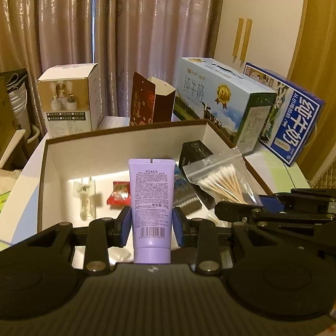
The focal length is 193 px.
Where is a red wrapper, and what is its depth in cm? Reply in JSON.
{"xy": [119, 194], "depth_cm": 34.7}
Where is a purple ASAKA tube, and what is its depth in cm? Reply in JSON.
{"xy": [151, 196], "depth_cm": 15.4}
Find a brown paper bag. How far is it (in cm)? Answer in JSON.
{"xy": [150, 101], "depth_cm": 41.6}
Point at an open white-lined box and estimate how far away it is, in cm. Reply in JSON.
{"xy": [122, 131], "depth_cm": 34.7}
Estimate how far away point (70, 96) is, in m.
0.378
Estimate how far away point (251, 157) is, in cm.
50.1
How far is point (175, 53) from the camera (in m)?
1.052
